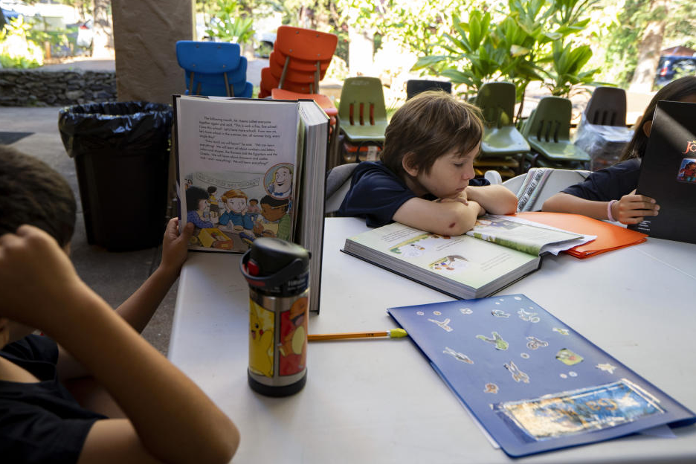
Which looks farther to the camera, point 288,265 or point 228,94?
point 228,94

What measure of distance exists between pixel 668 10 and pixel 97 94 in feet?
43.6

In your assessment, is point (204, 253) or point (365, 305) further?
point (204, 253)

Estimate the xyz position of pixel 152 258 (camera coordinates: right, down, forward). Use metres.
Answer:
(-1.15, 0.16, 2.95)

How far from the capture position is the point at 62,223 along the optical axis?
63 cm

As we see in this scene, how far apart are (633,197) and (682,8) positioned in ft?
50.9

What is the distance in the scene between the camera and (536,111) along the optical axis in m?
4.38

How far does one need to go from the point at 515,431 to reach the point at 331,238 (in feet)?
2.45

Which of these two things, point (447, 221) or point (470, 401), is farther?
point (447, 221)

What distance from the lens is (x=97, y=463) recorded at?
1.74 ft

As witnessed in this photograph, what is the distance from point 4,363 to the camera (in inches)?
26.5

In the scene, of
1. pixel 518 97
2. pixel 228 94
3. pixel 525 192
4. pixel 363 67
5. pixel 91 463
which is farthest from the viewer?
pixel 363 67

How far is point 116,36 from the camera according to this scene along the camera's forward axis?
3285 millimetres

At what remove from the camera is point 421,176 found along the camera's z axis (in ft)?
4.95

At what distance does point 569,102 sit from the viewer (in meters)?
4.33

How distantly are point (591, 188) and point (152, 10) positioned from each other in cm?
294

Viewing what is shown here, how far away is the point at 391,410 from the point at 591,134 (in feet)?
13.5

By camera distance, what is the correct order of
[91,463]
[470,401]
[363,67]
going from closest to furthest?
1. [91,463]
2. [470,401]
3. [363,67]

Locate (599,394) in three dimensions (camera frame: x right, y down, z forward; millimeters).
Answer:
(362, 233, 719)

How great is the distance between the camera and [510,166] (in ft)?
13.5

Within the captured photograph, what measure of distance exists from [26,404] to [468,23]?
4.81 metres

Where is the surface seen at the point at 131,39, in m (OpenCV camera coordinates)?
(-1.42, -1.26, 3.29)

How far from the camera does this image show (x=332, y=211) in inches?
66.8
